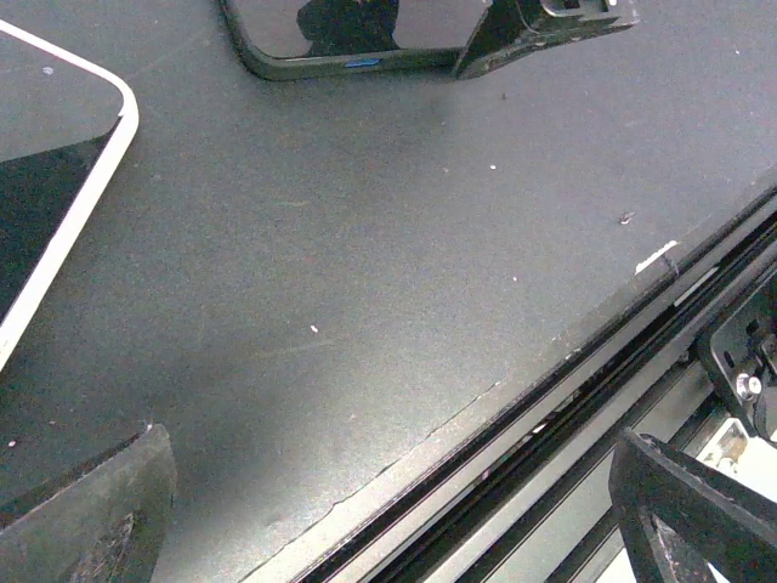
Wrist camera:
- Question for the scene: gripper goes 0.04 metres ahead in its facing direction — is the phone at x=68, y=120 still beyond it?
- Yes
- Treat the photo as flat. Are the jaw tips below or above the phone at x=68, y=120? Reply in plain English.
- In the photo, the jaw tips are below the phone at x=68, y=120.
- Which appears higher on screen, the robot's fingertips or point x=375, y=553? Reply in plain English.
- In the photo, the robot's fingertips appear higher than point x=375, y=553.
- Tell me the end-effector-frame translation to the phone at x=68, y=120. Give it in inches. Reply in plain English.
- The TCP reaches the phone at x=68, y=120 after a tool-frame translation of 4.5 inches to the left, 2.2 inches up and 3.9 inches forward.
